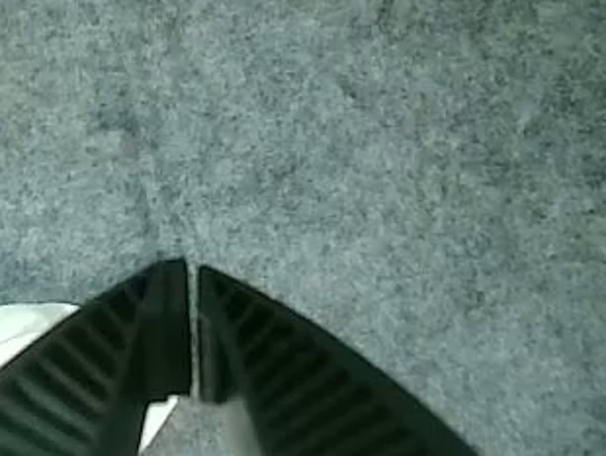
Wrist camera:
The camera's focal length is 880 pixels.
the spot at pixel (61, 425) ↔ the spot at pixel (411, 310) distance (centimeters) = 17
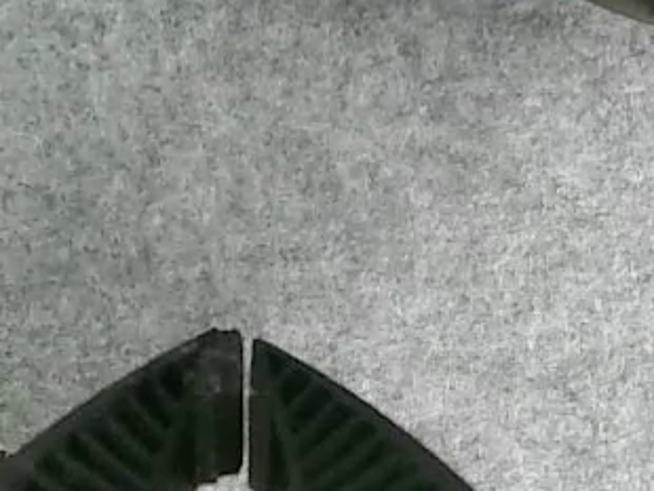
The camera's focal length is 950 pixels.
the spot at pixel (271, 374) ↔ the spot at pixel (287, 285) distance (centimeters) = 10
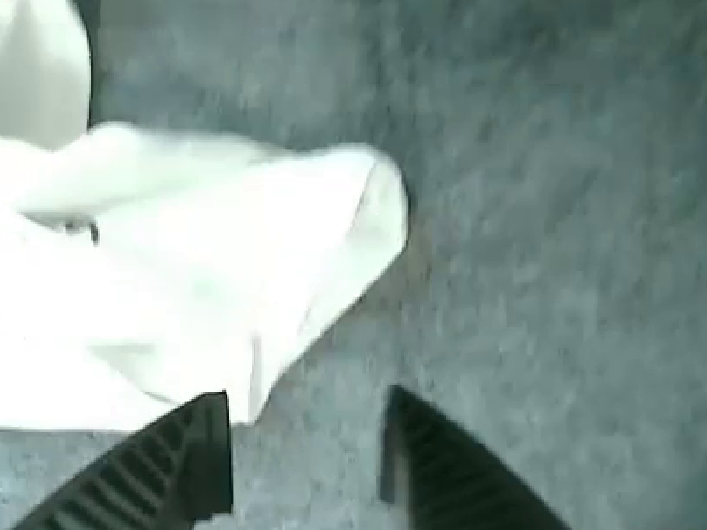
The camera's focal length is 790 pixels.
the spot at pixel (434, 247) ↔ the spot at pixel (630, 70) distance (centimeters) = 7
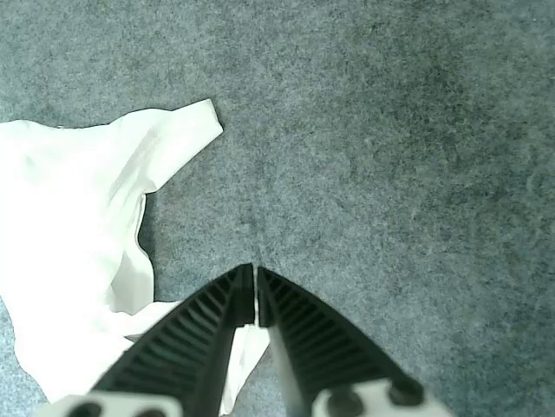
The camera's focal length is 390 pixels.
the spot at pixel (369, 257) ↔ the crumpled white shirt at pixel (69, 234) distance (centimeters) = 21
